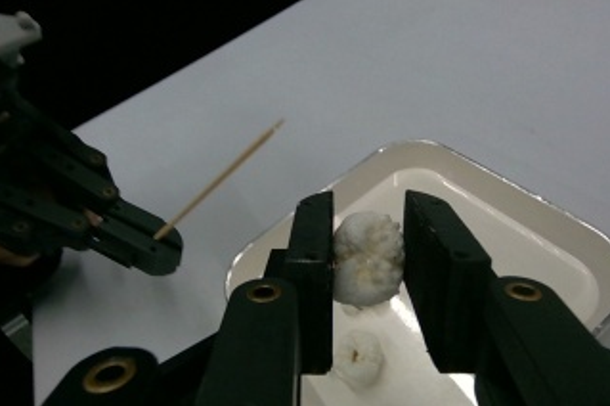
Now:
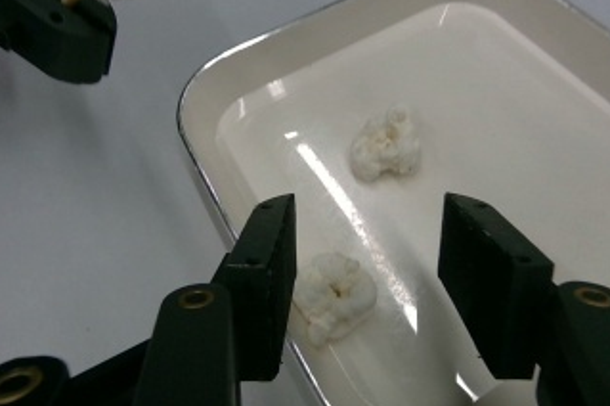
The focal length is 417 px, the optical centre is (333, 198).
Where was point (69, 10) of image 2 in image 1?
[159, 242]
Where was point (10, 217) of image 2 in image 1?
hidden
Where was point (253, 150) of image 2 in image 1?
hidden
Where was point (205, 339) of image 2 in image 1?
on the gripper
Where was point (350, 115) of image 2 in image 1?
hidden
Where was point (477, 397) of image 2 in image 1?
out of view
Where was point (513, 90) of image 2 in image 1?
hidden
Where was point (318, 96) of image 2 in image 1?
hidden
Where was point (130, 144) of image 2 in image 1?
[198, 309]
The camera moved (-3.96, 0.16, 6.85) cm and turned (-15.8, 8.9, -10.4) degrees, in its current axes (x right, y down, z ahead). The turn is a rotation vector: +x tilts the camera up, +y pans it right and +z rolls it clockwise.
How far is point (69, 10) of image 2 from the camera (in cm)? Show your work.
In image 1: (159, 242)
Lens distortion: small
Without the rotation = (159, 242) rotated by (15.8, -8.9, 10.4) degrees = (78, 83)
Shift in y = 83 - 10 = 73 px
Pixels from centre = 83 - 198 = -115 px
Depth = (focal length * move down - pixels from centre * move ahead) / shift = (417 * 0.16 - (-115) * 6.85) / 73 = (66.72 - (-787.75)) / 73 = 854.47 / 73 = 11.7 cm
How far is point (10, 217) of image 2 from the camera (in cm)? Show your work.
In image 1: hidden, so can't triangulate
Estimated depth ~ 15.0 cm
